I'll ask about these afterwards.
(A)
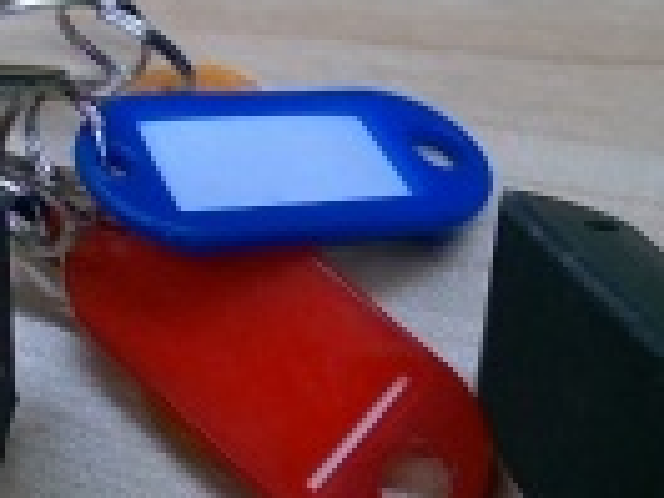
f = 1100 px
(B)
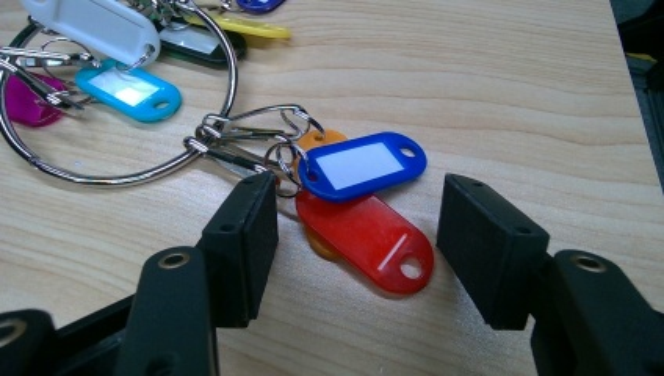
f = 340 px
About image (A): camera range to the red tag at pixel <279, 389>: 11 cm
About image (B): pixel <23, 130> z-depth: 13 cm
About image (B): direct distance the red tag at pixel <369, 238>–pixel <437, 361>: 4 cm
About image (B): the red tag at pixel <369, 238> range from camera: 10 cm
